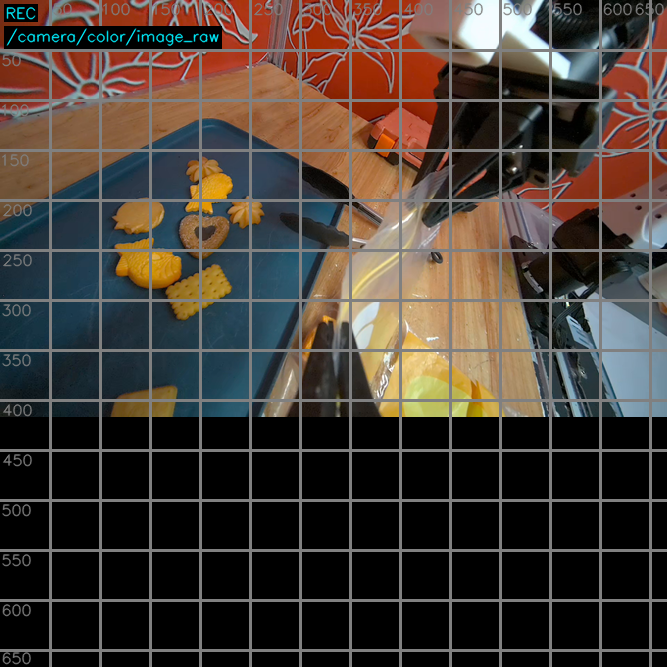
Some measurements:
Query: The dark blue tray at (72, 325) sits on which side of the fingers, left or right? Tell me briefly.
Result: Left, as far as I can tell.
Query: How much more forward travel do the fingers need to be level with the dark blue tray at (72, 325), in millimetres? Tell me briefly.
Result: 60 millimeters more.
